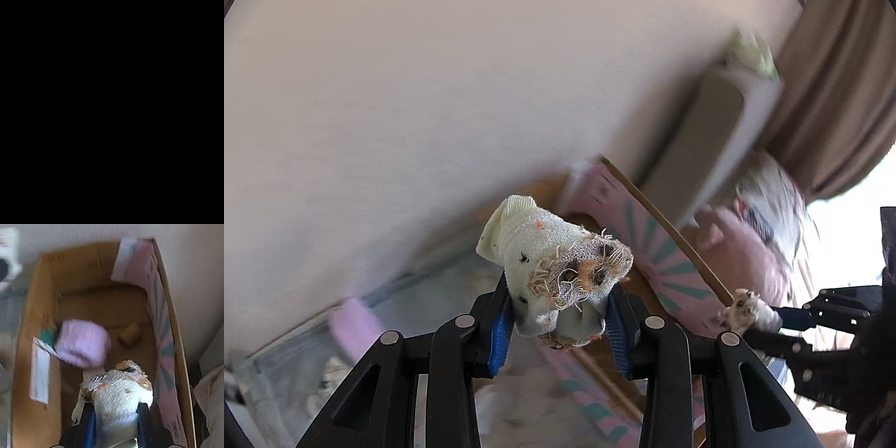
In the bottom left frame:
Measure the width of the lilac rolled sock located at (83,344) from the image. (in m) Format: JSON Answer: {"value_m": 0.072}
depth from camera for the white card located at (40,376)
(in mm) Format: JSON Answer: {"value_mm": 241}
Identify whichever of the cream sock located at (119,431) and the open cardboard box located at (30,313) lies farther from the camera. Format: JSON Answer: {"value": "open cardboard box"}
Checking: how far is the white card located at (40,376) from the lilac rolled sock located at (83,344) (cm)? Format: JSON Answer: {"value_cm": 6.6}
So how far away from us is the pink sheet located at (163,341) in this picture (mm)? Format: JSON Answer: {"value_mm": 240}
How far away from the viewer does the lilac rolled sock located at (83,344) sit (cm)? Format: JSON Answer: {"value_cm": 26.4}
